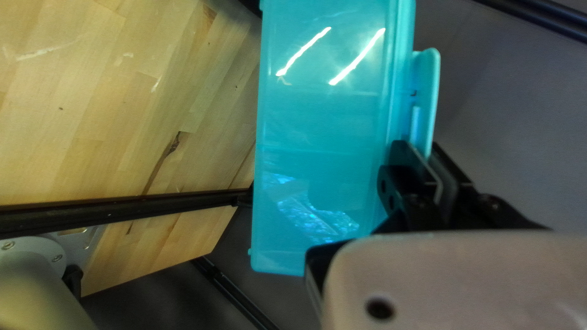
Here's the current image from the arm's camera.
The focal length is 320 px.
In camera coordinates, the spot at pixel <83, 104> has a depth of 27.0 cm.
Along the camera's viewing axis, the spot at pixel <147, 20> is 27.3 cm out.
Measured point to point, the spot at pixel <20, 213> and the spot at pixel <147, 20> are 19.5 cm apart.
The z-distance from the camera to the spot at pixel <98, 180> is 32.6 cm.
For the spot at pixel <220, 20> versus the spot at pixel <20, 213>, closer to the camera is the spot at pixel <20, 213>.
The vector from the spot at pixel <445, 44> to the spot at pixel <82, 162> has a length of 65.8 cm.
